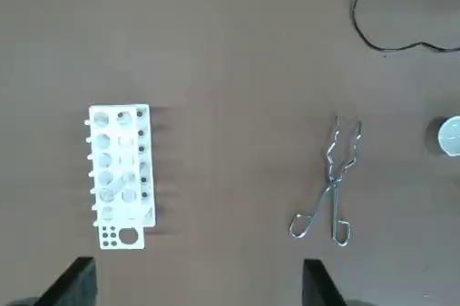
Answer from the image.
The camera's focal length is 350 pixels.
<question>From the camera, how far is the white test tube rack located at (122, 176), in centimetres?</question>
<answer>About 53.4 cm.</answer>
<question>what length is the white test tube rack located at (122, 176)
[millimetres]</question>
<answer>About 221 mm.</answer>
